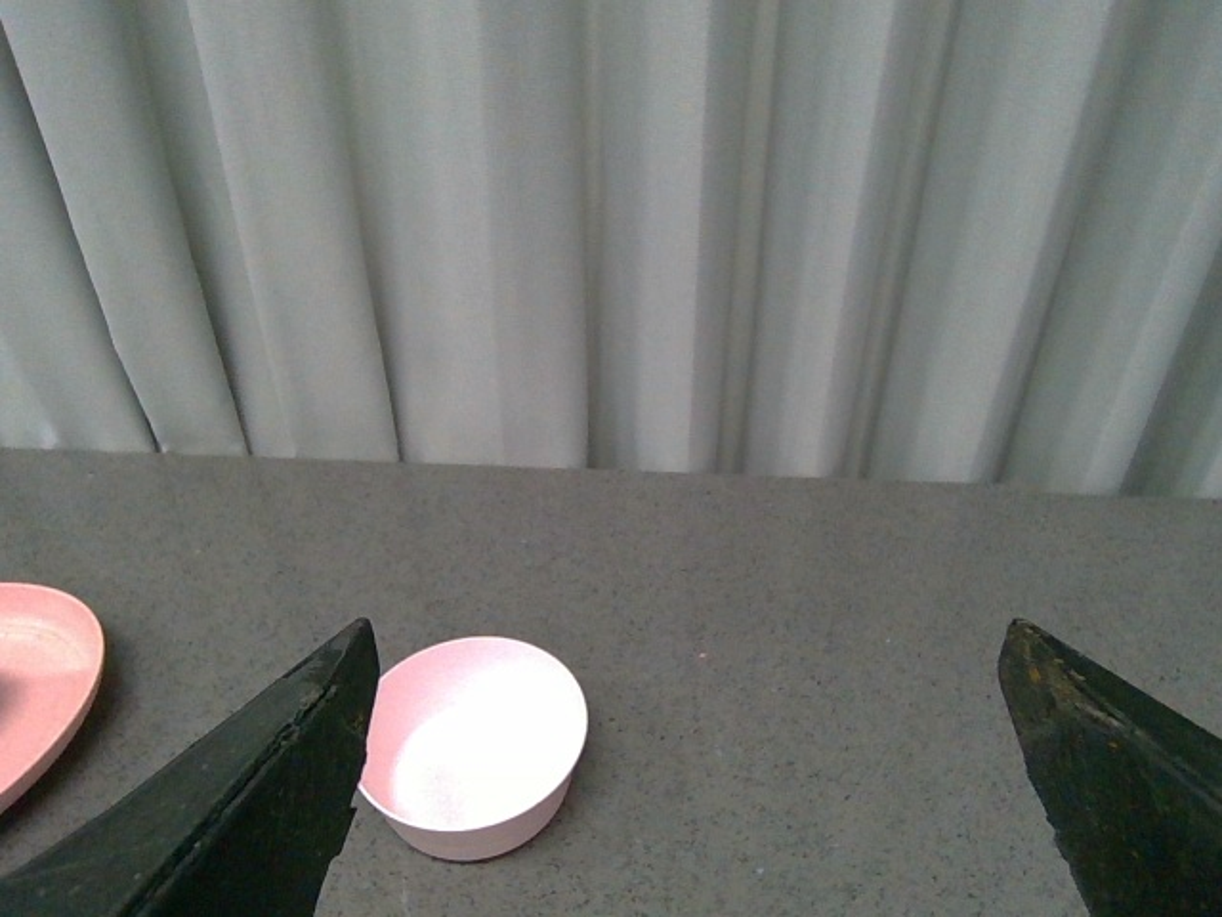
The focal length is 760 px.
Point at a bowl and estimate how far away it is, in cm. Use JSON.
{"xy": [478, 726], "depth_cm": 44.5}
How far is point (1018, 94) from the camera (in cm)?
54.4
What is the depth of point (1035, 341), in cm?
64.4
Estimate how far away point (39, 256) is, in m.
0.608
